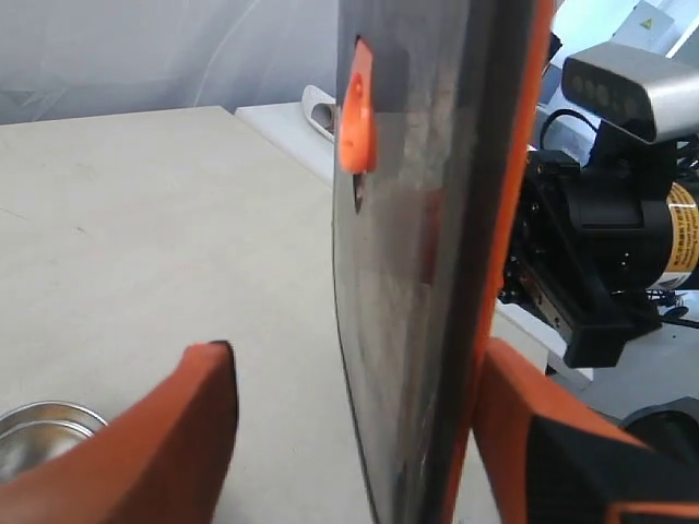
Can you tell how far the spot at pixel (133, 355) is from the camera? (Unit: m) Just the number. 0.462
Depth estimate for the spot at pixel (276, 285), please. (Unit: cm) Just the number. 64.6
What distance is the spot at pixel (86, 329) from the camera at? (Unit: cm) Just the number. 46.1
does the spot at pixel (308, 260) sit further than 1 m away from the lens no
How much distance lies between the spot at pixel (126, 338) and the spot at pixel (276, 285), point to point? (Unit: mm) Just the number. 206
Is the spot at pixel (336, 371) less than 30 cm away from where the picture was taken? no
